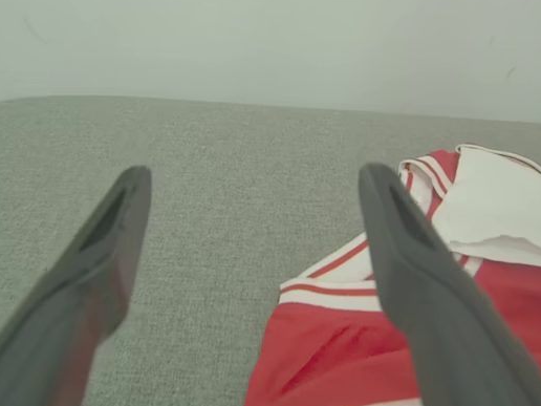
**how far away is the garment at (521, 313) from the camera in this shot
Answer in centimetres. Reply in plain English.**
The range from the camera to the garment at (521, 313) is 24.8 centimetres.

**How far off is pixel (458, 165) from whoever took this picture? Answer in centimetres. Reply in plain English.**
The estimated depth of pixel (458, 165) from the camera is 34.1 centimetres.

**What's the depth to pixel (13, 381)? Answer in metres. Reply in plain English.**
Pixel (13, 381) is at a depth of 0.062 metres.

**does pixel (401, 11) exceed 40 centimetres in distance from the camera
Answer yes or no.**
Yes.

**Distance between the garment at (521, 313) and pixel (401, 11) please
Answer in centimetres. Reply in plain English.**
The direct distance between the garment at (521, 313) and pixel (401, 11) works out to 42.6 centimetres.

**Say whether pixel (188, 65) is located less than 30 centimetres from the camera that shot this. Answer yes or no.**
No.

